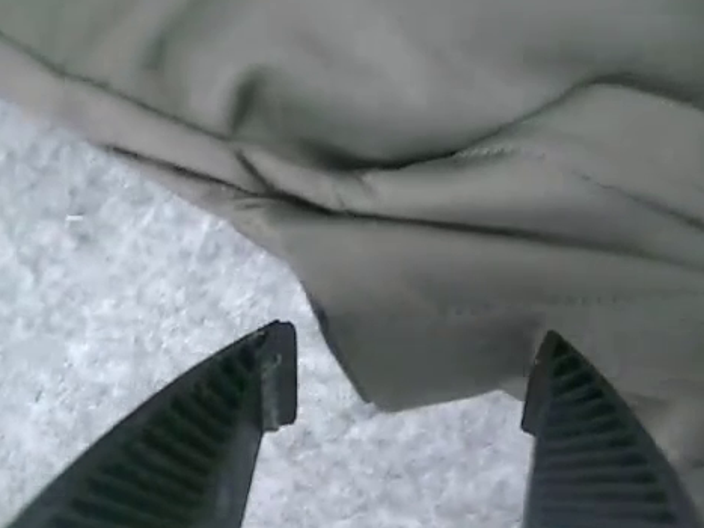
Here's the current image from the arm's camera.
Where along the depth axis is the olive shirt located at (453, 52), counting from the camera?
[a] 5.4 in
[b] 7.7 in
a
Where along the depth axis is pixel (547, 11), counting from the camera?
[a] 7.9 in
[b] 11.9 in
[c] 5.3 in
c
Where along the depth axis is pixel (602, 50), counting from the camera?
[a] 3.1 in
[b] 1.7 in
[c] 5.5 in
c
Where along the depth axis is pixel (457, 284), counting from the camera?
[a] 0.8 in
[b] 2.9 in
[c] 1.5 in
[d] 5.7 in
d
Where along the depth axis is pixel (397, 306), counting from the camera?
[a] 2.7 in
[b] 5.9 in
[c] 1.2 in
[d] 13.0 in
b
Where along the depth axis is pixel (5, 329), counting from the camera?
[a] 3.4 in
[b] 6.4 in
b
